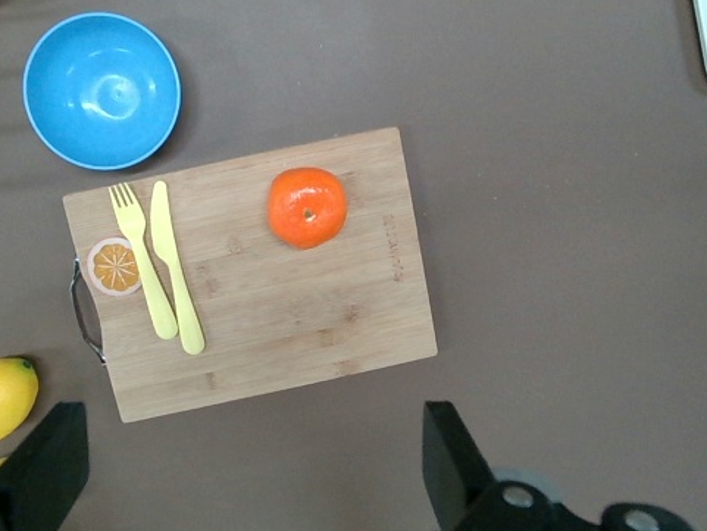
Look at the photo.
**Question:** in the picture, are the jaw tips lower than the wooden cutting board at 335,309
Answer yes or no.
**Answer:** Yes

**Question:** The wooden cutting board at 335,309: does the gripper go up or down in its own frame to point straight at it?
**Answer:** down

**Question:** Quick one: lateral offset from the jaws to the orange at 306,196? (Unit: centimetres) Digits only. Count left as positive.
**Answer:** -2.2

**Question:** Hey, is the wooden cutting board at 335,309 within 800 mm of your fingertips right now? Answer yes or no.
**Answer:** Yes

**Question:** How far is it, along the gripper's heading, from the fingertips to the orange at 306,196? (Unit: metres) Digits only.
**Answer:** 0.340

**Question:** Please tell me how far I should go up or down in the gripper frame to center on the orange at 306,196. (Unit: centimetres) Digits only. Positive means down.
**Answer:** -3.5

